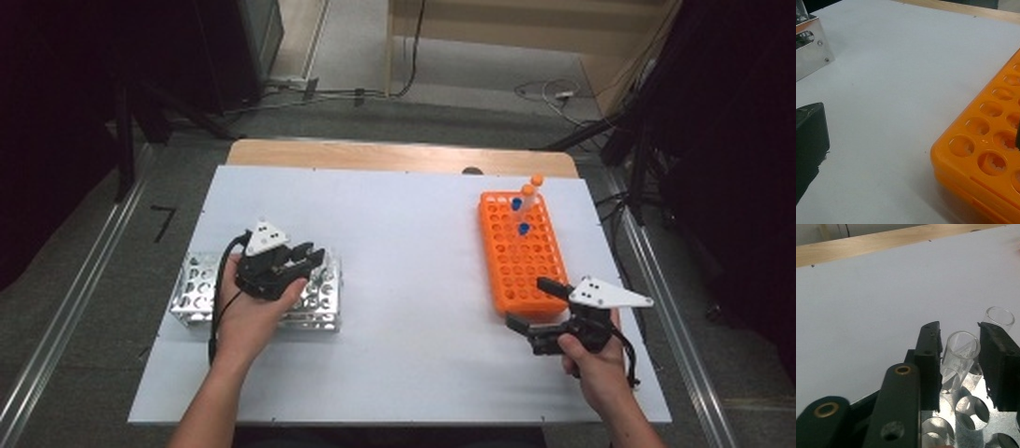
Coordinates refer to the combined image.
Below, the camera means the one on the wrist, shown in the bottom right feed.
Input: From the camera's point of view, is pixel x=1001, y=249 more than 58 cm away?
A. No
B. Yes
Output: A. No
